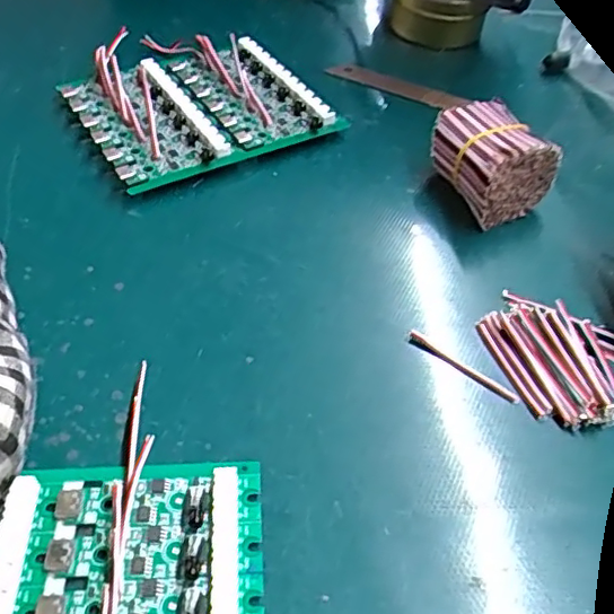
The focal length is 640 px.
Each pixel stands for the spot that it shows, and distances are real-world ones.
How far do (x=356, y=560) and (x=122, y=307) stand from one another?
136mm

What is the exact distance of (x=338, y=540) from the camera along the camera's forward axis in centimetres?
20.3

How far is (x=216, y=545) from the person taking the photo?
7.64 inches

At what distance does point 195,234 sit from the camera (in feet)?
0.976

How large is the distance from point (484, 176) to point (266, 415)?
14.4 cm

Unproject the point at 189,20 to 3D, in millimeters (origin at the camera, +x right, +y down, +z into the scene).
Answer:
(-88, -213, 478)

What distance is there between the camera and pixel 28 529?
197mm

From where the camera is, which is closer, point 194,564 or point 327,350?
point 194,564

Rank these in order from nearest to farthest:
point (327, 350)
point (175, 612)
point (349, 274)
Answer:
point (175, 612) < point (327, 350) < point (349, 274)

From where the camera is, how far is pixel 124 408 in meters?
0.232

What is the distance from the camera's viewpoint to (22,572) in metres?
0.188

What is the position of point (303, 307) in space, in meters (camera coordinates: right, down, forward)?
(-0.002, 0.000, 0.267)

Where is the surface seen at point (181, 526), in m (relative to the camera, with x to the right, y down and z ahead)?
(-0.039, 0.069, 0.201)

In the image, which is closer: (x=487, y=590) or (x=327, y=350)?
(x=487, y=590)

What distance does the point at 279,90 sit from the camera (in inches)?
13.88

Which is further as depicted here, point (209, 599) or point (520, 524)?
point (520, 524)

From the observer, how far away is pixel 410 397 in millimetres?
240

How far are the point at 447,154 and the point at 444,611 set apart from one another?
20.1 centimetres

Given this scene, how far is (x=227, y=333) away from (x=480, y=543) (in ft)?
0.397

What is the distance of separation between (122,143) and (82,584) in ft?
0.687

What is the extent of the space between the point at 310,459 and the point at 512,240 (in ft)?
0.488

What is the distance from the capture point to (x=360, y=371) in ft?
0.807

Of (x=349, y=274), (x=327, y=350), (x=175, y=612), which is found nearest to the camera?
(x=175, y=612)
